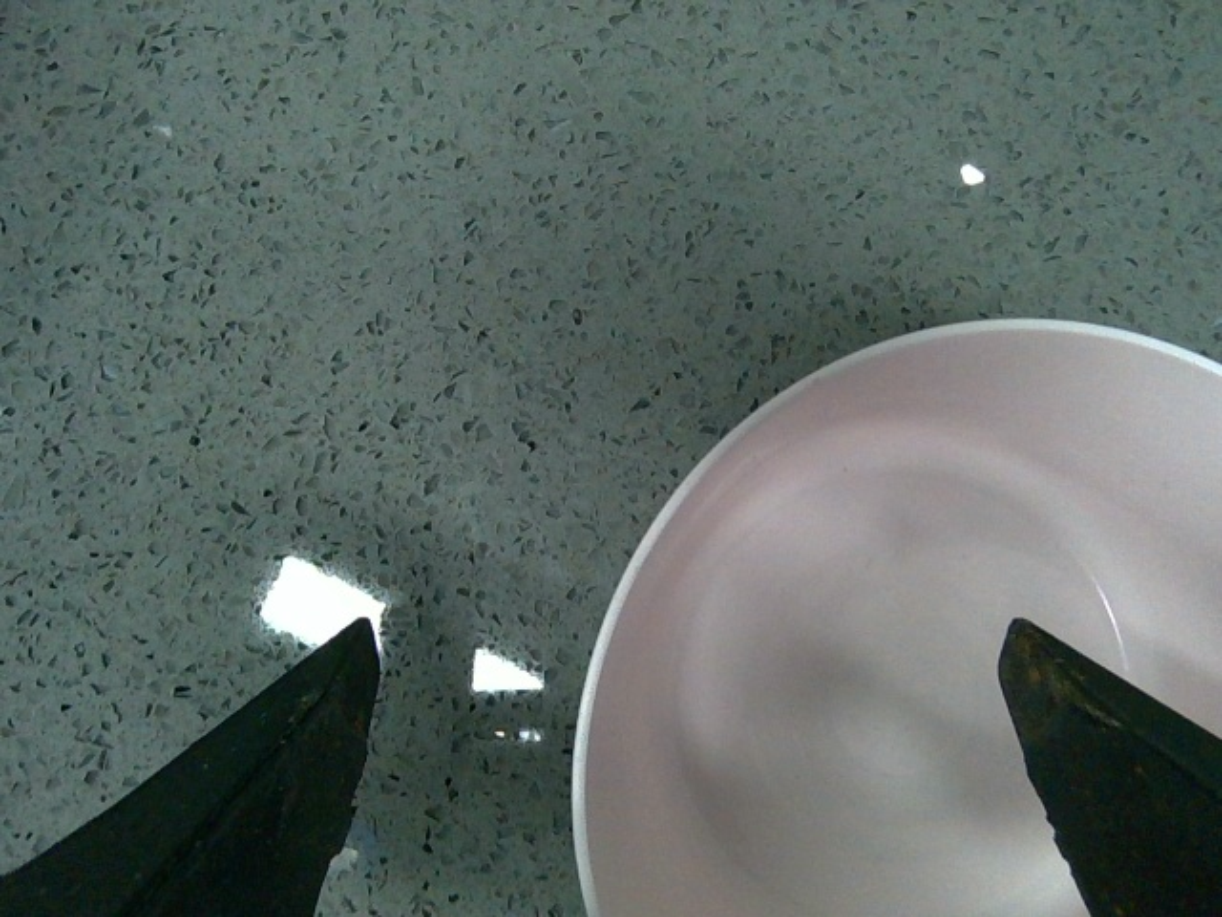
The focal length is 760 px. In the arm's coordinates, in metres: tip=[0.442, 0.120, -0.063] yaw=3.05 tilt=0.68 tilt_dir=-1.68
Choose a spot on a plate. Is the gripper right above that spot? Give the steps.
Plate: pixel (799, 746)
Going straight down, the gripper lands at: (652, 625)
Error right in the image: about 0.027 m
Error up in the image: about -0.022 m
Image right, in the arm's axes = (cos(yaw), sin(yaw)) = (cos(3.05), sin(3.05)) = (-0.996, 0.091)
Image up, in the arm's axes = (-sin(yaw), cos(yaw)) = (-0.091, -0.996)
Move = error right * image right + error up * image up = 0.027 * (-0.996, 0.091) + (-0.022) * (-0.091, -0.996) = (-0.025, 0.024) m
Target = tip + move = (0.442, 0.120) + (-0.025, 0.024) = (0.417, 0.144) m
Distance to move = sqrt((-0.025)^2 + 0.024^2) = 0.035 m
Lined up (within 0.02 m)? 0.035 >= 0.02, so no
